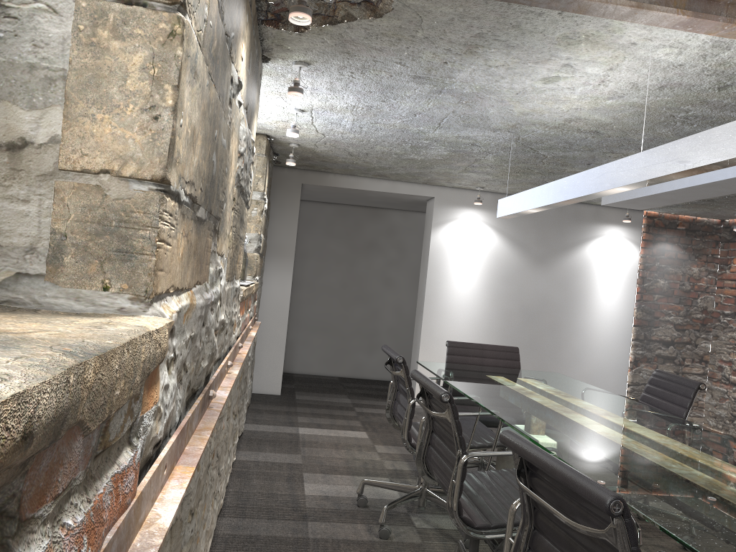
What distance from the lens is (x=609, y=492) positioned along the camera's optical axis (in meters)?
1.13

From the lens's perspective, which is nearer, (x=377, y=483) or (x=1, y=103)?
(x=1, y=103)

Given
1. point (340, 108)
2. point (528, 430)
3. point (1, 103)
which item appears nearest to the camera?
point (1, 103)

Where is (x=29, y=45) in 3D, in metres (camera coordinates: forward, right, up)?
(0.97, -0.51, 0.35)

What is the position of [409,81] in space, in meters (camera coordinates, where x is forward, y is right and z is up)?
(3.11, 0.20, 0.95)

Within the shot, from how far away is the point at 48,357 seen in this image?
565 millimetres

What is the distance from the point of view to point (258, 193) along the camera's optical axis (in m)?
4.65

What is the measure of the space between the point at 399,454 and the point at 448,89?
2.46m

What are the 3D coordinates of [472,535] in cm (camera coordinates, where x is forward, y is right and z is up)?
(200, 33, -82)

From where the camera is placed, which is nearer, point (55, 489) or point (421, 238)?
point (55, 489)

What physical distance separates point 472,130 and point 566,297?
3.02m

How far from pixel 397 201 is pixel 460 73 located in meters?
3.89

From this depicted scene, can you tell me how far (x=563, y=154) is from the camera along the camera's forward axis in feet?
14.3

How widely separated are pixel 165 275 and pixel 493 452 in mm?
1324

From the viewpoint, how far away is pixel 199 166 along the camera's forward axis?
4.23 feet

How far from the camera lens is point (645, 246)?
639 cm

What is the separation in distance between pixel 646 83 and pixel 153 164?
2.48 metres

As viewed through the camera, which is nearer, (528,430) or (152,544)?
(152,544)

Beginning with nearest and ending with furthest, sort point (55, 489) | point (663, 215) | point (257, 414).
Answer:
point (55, 489)
point (257, 414)
point (663, 215)

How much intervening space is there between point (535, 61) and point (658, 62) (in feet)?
1.57

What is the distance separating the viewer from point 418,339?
6.28 meters

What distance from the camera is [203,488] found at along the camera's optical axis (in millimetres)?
2113

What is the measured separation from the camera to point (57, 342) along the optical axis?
2.18 ft
